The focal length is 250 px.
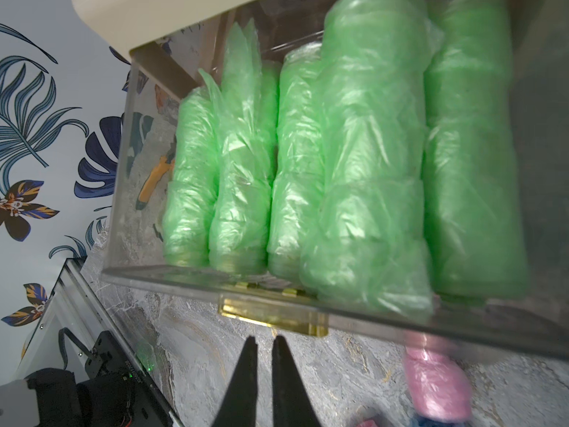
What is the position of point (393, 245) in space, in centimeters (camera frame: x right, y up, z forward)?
(3.3, -0.9, 7.8)

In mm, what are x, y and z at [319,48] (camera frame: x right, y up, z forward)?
(17, 76, 122)

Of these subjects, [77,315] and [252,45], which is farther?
[77,315]

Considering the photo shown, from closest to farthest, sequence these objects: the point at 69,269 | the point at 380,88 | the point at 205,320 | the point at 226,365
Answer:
the point at 380,88
the point at 226,365
the point at 205,320
the point at 69,269

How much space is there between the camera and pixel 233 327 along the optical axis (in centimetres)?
31.9

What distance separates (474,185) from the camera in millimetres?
87

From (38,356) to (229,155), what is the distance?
0.638 meters

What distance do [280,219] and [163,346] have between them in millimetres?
348

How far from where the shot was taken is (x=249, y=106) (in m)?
0.125

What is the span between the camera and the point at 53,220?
1.472ft

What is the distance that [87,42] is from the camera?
40.0 centimetres

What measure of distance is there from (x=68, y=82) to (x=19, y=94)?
0.071 meters

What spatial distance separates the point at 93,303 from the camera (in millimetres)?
431

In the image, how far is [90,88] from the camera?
42.5cm

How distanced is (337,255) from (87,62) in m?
0.559

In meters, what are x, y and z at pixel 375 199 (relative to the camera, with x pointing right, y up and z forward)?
(0.029, 0.004, 0.082)

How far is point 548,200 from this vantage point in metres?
0.233

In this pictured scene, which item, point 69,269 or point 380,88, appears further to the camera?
point 69,269

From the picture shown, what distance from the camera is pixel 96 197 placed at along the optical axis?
0.497m

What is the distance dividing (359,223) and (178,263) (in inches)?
4.06

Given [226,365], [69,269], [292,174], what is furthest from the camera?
[69,269]

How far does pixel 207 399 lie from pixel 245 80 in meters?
0.352

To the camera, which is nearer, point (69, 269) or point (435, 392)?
point (435, 392)
